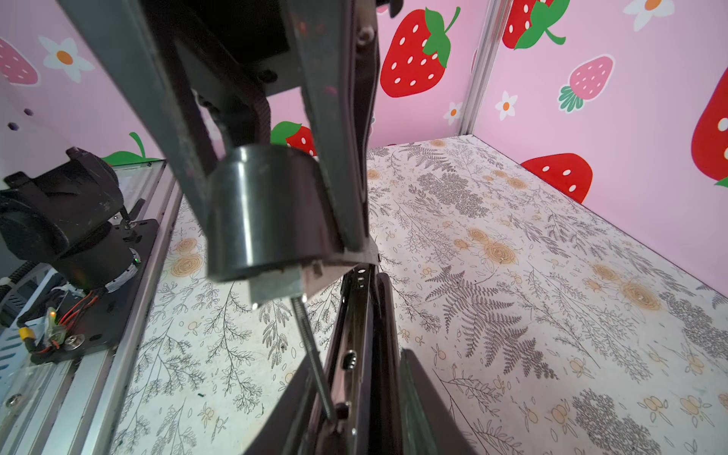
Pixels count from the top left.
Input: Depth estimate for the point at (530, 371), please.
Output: I'd estimate 10.4 inches.
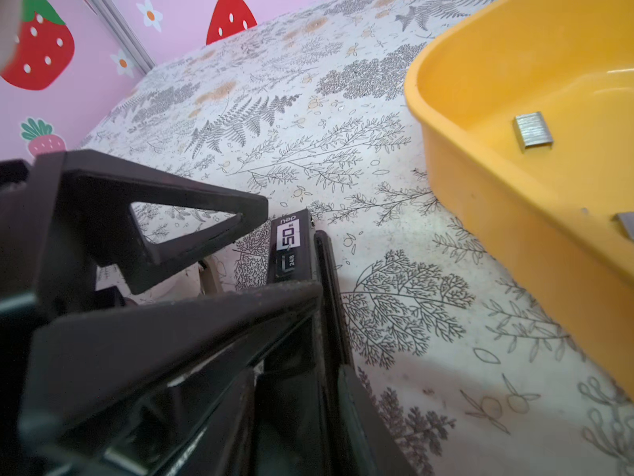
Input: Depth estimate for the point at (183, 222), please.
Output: I'd estimate 9.5 inches.
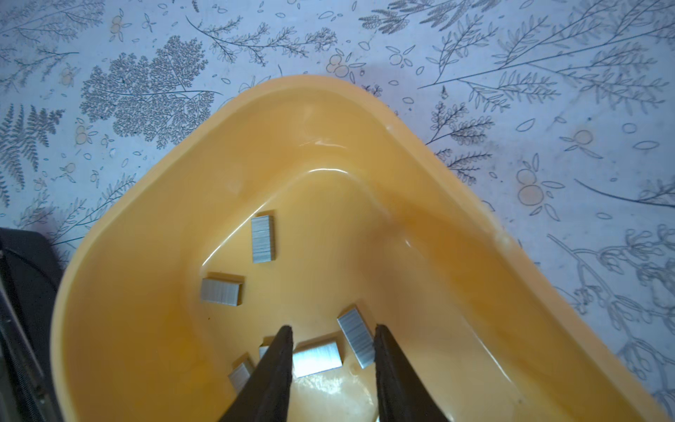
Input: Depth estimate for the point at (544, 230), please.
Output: I'd estimate 5.1 inches.
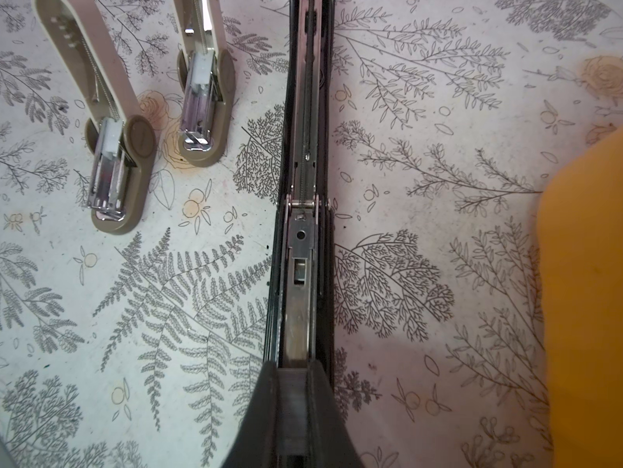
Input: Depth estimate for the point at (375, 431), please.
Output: I'd estimate 5.0 inches.
